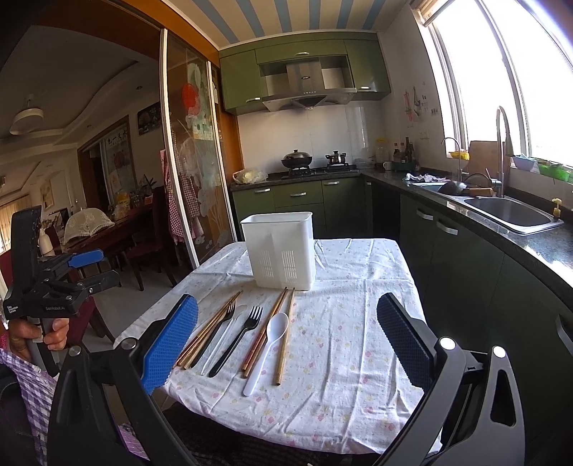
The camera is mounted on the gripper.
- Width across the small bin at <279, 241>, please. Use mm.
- About 140 mm.
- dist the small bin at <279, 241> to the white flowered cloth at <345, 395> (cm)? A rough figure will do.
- About 30 cm.
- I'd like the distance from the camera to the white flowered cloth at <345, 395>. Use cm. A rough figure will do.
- About 22 cm.
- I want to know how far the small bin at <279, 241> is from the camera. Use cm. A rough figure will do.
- About 44 cm.
